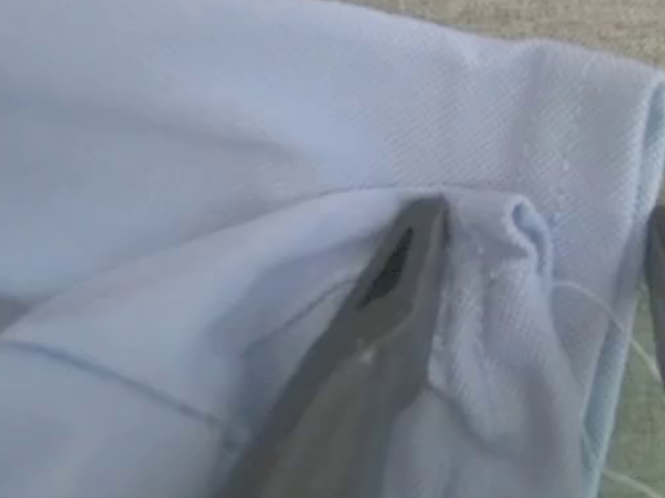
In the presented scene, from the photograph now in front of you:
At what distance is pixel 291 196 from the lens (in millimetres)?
107

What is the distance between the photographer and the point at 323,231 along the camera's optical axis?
0.339 feet

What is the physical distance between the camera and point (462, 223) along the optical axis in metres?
0.102

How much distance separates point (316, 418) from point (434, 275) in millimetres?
29

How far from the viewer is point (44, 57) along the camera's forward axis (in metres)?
0.111

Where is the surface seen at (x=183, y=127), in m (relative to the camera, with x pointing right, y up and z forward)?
(-0.022, 0.019, 0.108)

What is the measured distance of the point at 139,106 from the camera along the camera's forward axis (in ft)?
0.357

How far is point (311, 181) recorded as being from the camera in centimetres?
10.6

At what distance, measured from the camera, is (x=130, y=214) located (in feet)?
0.368

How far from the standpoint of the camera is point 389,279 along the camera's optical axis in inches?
3.65

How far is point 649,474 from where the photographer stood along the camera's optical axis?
10.3 cm

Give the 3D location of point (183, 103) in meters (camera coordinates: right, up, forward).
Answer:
(-0.022, 0.022, 0.107)

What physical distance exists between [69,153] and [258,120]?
0.030m

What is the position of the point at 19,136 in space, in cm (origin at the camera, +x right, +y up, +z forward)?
(-4.7, 1.8, 11.5)

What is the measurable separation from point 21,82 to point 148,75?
0.020m
